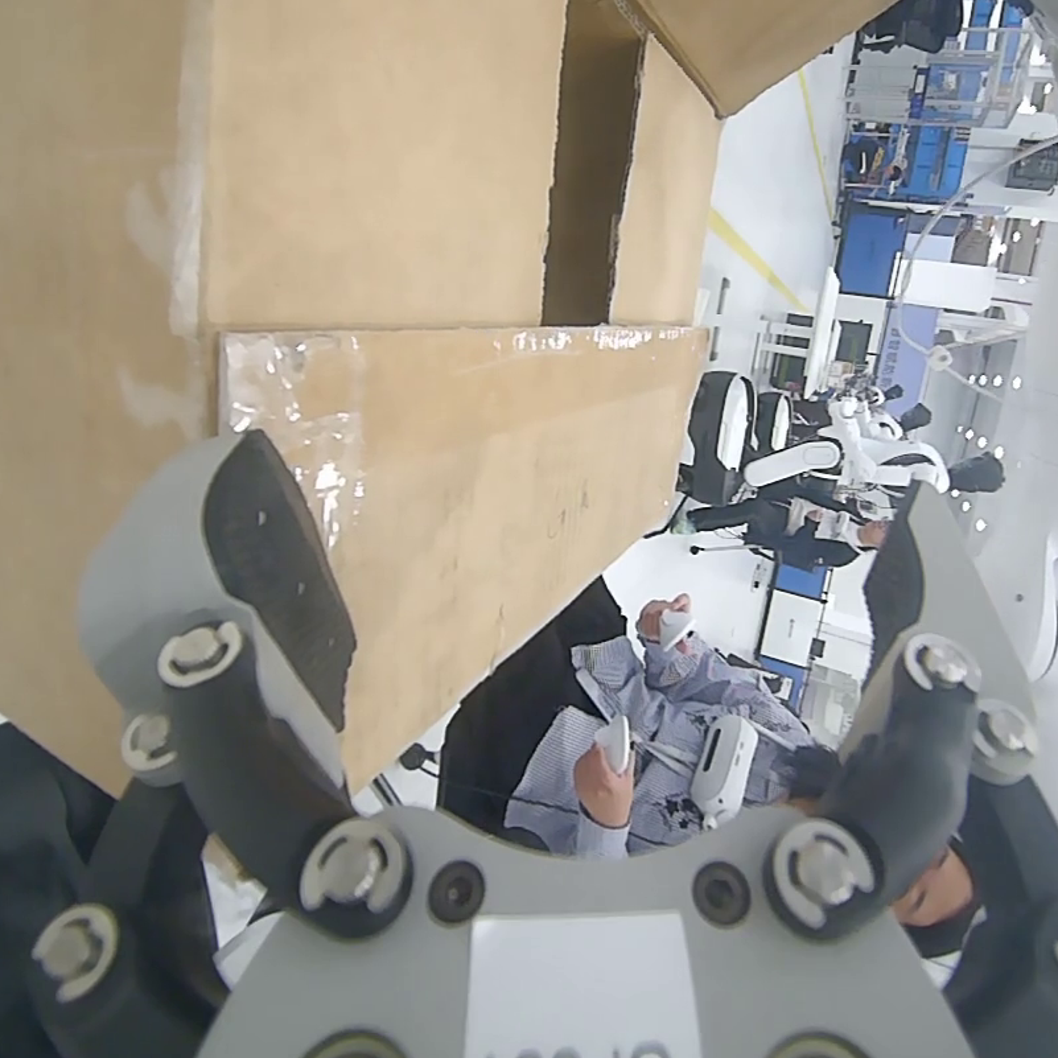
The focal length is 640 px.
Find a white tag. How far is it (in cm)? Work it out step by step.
Position in the image: (579, 1021)
Endpoints: (466, 1036), (699, 1036)
Size in the image = 699 - 466 = 233 px
Actual size ≈ 2.0 cm
Distance = focal length * actual size / size in the image = 640 * 2.0 / 233 = 5.5 cm
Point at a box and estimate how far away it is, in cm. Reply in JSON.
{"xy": [204, 53], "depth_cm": 9.9}
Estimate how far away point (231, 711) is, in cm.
7.3
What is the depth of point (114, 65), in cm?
10.3
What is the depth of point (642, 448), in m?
0.322
